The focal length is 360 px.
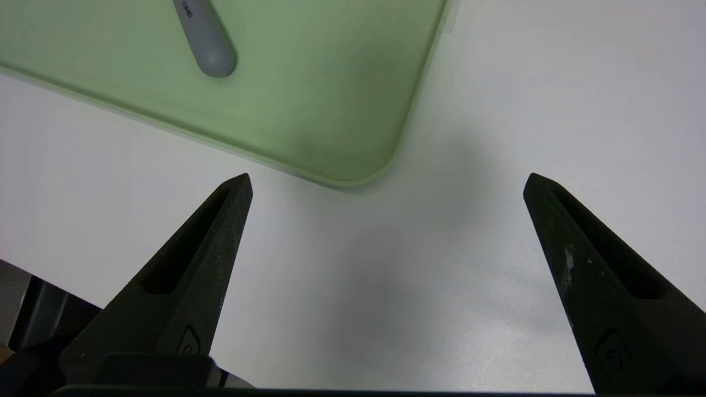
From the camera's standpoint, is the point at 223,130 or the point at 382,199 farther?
the point at 223,130

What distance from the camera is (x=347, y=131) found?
0.225 metres

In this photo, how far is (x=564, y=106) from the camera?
0.662 feet

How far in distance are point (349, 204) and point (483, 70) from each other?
0.373ft

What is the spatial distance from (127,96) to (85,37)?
0.204 feet

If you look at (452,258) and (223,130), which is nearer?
(452,258)

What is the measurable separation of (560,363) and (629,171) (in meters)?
0.112

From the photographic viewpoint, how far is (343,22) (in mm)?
228

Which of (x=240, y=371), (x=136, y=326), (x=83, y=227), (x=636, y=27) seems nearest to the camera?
(x=136, y=326)

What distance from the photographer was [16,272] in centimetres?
38.3

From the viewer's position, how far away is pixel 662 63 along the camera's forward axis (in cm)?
19.3

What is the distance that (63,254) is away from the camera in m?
0.268

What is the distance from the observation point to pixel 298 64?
0.765 ft

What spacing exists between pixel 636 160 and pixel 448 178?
0.101 meters

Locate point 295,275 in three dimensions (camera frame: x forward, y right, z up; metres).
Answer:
(0.230, -0.039, -0.048)

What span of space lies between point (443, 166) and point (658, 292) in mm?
148

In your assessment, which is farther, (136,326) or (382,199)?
(382,199)

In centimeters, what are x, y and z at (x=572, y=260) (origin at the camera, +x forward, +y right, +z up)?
(8.7, 5.3, -1.5)

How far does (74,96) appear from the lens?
265 millimetres

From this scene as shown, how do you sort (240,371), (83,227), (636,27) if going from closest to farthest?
(636,27), (240,371), (83,227)

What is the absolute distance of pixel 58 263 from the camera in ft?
0.880

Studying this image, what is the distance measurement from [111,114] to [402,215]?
22.7 centimetres

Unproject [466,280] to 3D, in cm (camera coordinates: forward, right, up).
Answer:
(20.9, 6.4, -4.6)
